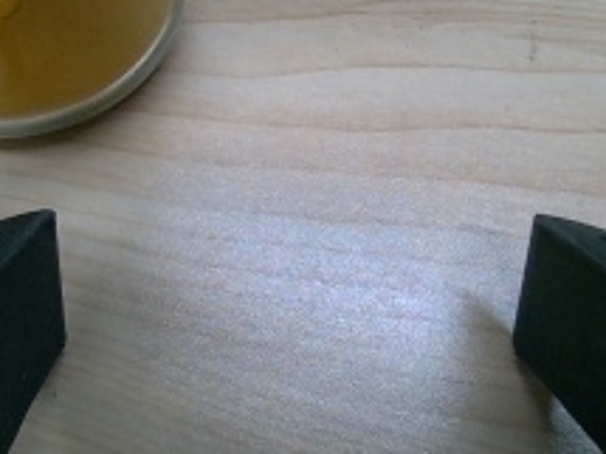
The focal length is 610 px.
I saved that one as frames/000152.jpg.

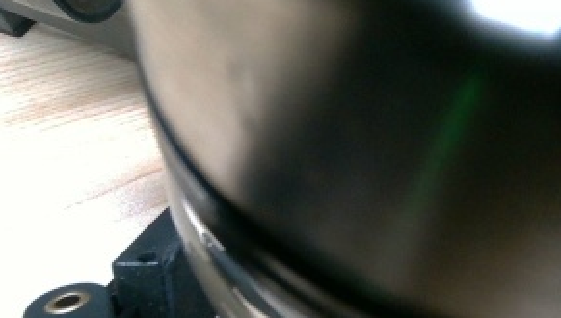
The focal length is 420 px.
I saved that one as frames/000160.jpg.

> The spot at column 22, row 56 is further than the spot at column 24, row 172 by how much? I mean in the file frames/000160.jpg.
It's 1.0in deeper.
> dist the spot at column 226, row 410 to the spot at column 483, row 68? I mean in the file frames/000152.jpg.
Roughly 4.3in.
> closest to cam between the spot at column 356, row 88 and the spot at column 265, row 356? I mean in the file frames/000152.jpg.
The spot at column 265, row 356, I think.
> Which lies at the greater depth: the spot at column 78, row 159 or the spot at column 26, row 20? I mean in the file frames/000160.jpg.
The spot at column 26, row 20, I'd say.
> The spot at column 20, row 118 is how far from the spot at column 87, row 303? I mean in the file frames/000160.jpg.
The distance is about 4.1in.
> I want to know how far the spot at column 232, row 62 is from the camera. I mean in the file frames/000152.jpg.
The camera is 6.5in from the spot at column 232, row 62.
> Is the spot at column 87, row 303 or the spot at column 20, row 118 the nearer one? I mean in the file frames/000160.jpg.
The spot at column 87, row 303 is closer.
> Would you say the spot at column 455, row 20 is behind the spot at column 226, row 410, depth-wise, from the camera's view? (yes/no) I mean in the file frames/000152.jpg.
Yes
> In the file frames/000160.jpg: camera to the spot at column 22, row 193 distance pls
5.1in.
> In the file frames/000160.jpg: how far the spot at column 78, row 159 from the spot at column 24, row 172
Looks like 0.6in.
